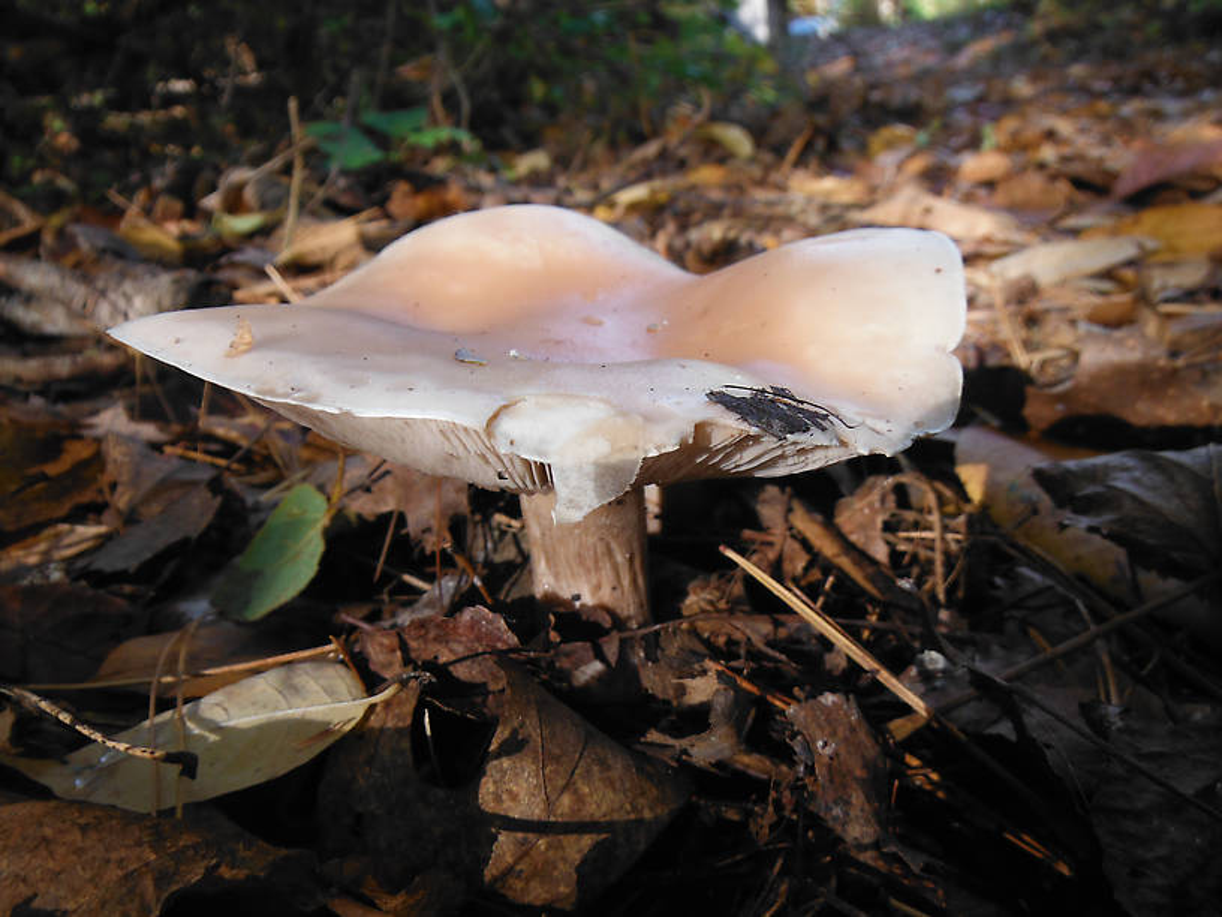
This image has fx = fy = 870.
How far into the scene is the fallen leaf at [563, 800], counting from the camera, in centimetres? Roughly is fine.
It's roughly 10 cm from the lens.
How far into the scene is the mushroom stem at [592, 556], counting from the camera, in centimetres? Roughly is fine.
It's roughly 12 cm from the lens.
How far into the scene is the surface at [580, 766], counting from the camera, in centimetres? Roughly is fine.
It's roughly 10 cm from the lens.
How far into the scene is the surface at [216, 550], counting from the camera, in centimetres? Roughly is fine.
It's roughly 14 cm from the lens.
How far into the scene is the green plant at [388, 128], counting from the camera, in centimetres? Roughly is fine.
It's roughly 27 cm from the lens.
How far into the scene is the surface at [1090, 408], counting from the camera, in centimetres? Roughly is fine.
It's roughly 16 cm from the lens.
